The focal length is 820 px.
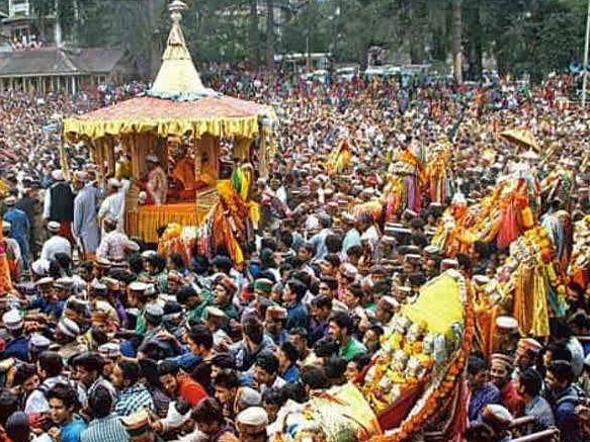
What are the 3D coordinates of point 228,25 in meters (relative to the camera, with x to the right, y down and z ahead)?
(-3.15, -9.21, 38.75)

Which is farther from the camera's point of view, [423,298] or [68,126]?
[68,126]

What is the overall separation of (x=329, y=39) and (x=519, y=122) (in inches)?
791

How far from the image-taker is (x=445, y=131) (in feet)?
64.1

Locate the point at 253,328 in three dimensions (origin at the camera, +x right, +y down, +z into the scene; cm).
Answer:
(-28, 73, 555)

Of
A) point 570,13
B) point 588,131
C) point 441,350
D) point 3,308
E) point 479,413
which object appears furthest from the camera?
point 570,13

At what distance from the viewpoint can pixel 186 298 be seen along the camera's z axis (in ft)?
21.3

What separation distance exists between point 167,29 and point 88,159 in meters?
19.4

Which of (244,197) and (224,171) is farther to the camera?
(224,171)

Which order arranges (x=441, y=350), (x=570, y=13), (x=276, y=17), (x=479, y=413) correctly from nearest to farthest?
(x=441, y=350) → (x=479, y=413) → (x=570, y=13) → (x=276, y=17)

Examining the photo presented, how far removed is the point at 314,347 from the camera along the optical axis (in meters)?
5.61

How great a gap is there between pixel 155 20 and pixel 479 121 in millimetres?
17375

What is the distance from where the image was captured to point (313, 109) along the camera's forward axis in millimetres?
28013

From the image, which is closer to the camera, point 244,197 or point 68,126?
point 244,197

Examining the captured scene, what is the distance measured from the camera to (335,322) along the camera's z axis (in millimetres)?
5589

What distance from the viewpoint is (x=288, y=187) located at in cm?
1350

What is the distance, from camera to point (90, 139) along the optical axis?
12.1m

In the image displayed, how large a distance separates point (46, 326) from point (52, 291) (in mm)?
675

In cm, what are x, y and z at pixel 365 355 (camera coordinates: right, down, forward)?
(44, 84, 514)

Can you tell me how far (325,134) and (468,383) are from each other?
16.3 meters

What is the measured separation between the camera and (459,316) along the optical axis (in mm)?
3958

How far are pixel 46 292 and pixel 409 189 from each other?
5820 millimetres

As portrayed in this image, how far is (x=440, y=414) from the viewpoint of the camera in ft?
12.8
